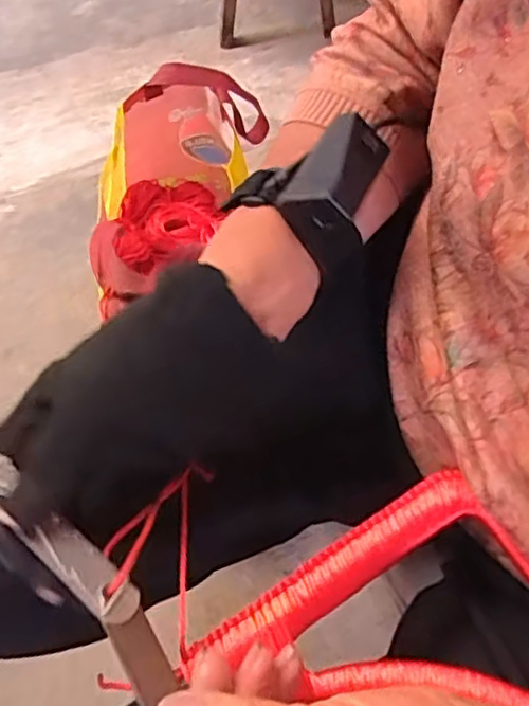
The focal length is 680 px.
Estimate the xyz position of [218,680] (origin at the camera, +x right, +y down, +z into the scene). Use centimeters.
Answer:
(-1.7, 11.7, 26.6)

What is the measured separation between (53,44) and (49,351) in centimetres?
63.3

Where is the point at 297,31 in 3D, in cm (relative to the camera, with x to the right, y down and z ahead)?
(6.1, -58.7, 118.8)

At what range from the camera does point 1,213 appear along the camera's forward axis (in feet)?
3.447

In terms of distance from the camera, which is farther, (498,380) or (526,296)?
(498,380)

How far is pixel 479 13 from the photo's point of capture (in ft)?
0.847

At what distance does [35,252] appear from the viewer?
1.027 metres

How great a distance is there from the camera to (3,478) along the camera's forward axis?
28.4 cm

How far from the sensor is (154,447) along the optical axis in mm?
326

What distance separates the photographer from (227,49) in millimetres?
1171

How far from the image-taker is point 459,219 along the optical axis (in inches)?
11.20

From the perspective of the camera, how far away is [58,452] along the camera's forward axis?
11.08 inches

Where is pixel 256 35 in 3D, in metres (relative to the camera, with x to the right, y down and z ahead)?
(-0.014, -0.578, 1.185)

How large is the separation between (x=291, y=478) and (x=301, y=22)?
103.3cm

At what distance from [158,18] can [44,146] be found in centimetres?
33.8

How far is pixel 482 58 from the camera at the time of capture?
0.867 ft

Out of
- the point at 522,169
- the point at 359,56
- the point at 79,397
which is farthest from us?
the point at 359,56

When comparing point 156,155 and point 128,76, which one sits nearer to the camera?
point 156,155

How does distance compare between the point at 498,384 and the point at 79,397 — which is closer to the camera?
the point at 79,397

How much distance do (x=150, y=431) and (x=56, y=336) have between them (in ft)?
2.301

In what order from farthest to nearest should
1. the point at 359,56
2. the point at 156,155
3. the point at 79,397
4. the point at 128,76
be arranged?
the point at 128,76, the point at 156,155, the point at 359,56, the point at 79,397

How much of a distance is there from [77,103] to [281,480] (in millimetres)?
955

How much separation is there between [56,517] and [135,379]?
0.062 m
